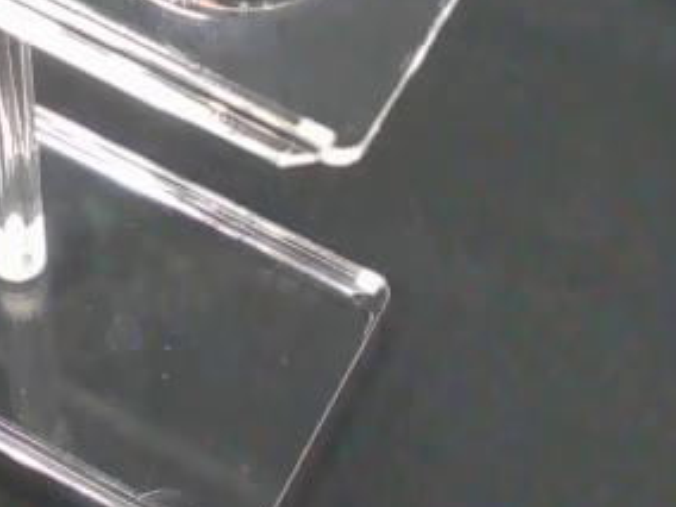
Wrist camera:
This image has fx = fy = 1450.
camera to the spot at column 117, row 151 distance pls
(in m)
Roughly 0.445m.
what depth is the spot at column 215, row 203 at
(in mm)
Roughly 441mm.
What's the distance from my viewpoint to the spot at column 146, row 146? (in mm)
Roughly 449mm.
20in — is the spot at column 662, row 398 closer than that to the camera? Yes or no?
Yes.
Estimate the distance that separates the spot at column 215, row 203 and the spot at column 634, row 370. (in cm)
Roughly 13.4cm.
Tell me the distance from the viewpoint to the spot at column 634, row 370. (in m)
Roughly 0.435m.
